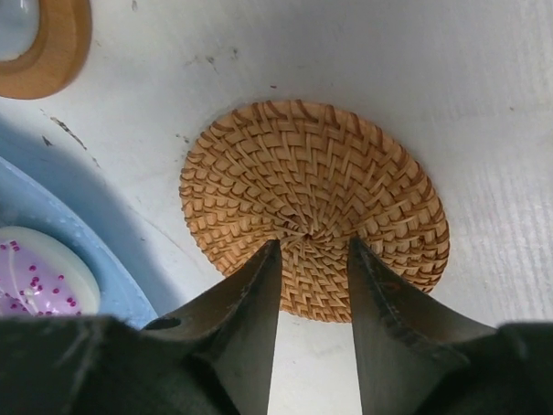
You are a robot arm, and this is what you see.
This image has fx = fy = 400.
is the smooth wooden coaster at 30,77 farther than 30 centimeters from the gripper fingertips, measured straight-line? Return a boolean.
False
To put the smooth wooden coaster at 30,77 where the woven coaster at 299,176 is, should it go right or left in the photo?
Right.
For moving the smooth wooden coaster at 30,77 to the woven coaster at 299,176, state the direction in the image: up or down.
Down.
